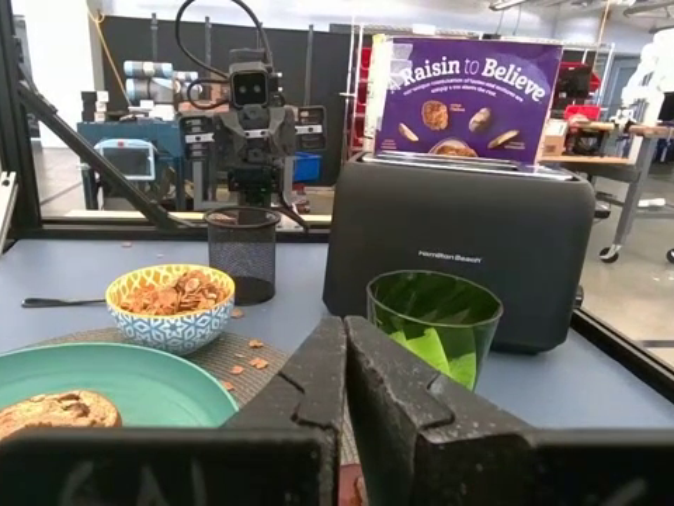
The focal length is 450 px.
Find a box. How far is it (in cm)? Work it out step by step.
Location: (458, 103)
Opposite edges: (368, 90), (550, 104)
Apparent size = √((550 - 368)² + (104 - 90)²) = 183 px
Real size ≈ 20.6 cm
Distance from the camera = focal length · real size / apparent size = 450 · 20.6 / 183 = 50.7 cm
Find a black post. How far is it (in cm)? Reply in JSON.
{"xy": [0, 44], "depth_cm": 61.6}
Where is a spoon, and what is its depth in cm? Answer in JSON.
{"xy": [34, 302], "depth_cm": 50.7}
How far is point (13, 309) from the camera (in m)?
0.49
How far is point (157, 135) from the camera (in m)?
2.65
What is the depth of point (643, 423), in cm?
35.6
